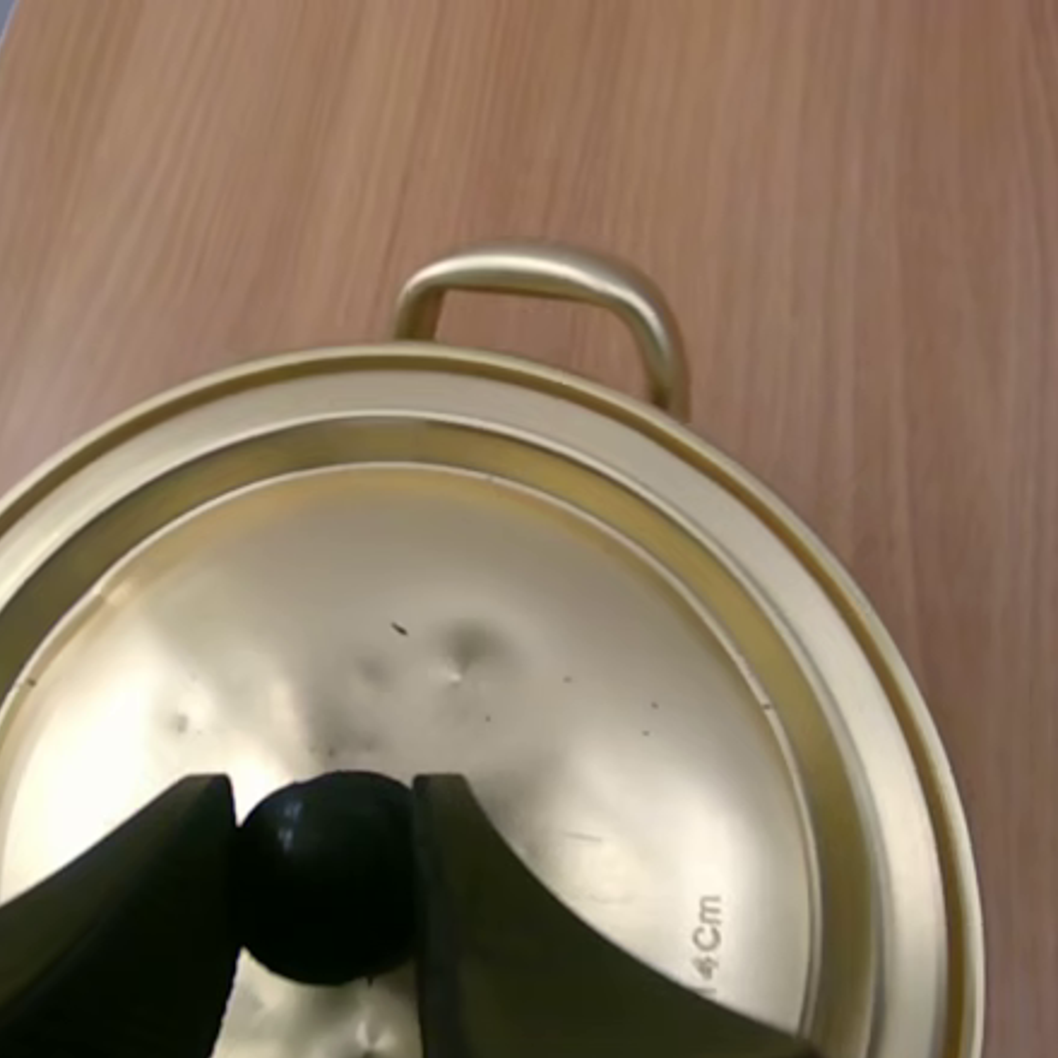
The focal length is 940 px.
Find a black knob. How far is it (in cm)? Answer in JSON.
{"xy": [325, 847], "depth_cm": 11.5}
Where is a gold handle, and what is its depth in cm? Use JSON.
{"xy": [518, 270], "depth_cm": 14.6}
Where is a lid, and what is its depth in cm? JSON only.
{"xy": [400, 559], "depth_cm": 14.6}
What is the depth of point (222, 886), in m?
0.12
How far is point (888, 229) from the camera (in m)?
0.23
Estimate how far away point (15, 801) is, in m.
0.14
